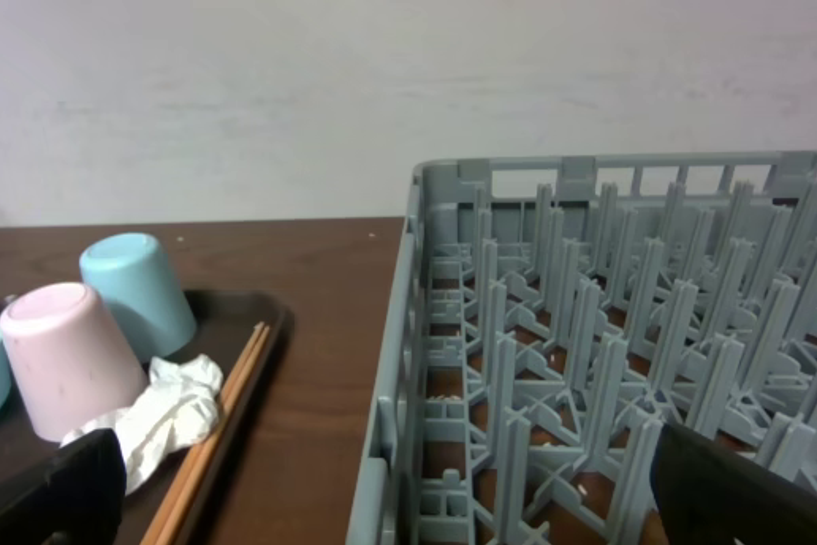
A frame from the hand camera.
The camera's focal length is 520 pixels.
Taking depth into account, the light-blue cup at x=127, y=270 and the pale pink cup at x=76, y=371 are 82 millimeters apart.
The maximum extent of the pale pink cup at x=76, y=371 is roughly 88 millimeters.
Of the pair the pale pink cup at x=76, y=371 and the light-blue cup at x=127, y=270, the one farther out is the light-blue cup.
